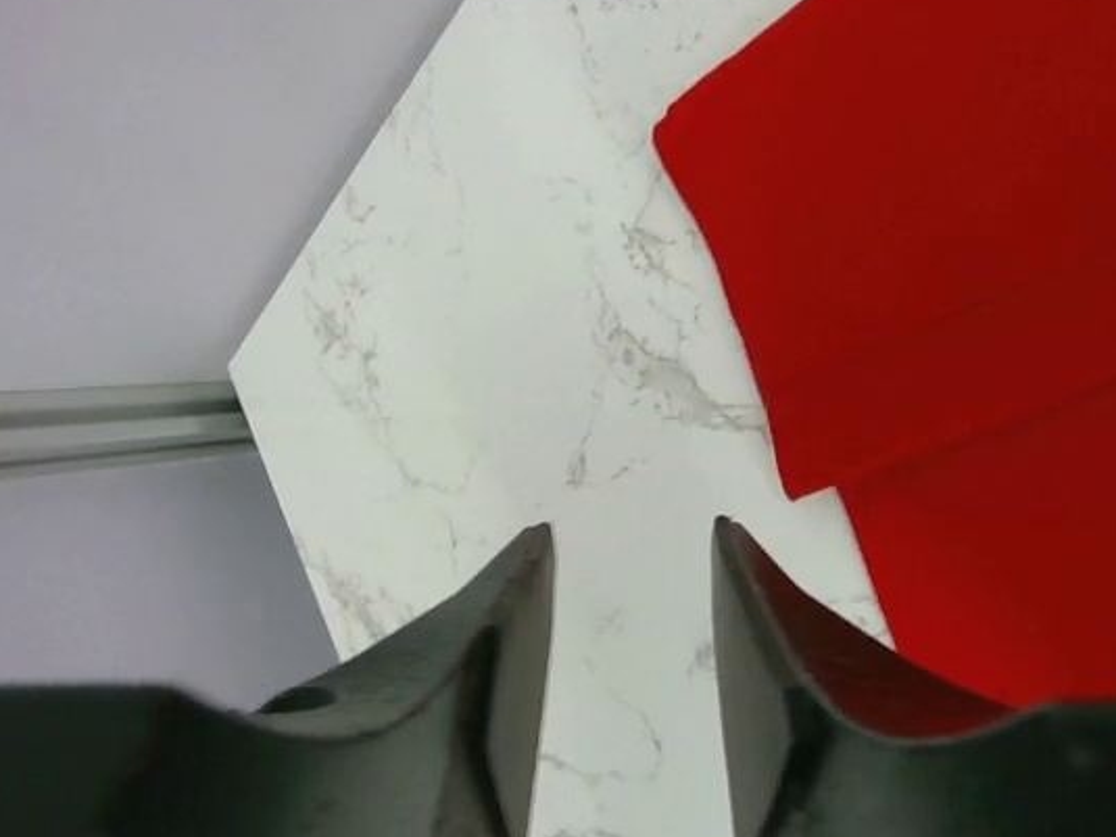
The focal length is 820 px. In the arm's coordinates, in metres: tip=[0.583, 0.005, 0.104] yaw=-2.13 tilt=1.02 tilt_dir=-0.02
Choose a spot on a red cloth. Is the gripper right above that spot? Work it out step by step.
Red cloth: at (987, 186)
Where the gripper would land: (823, 498)
Gap right in the picture ~ 0.038 m
Gap up in the picture ~ 0.071 m
Picture right, in the arm's axes = (cos(yaw), sin(yaw)) = (cos(-2.13), sin(-2.13)) = (-0.531, -0.848)
Picture up, in the arm's axes = (-sin(yaw), cos(yaw)) = (0.848, -0.531)
Move = gap right * picture right + gap up * picture up = 0.038 * (-0.531, -0.848) + 0.071 * (0.848, -0.531) = (0.040, -0.070) m
New position = tip + move = (0.583, 0.005) + (0.040, -0.070) = (0.623, -0.065) m
Length of the move = sqrt(0.040**2 + (-0.070)**2) = 0.081 m
Lined up (within 0.02 m)? 0.081 >= 0.02, so no
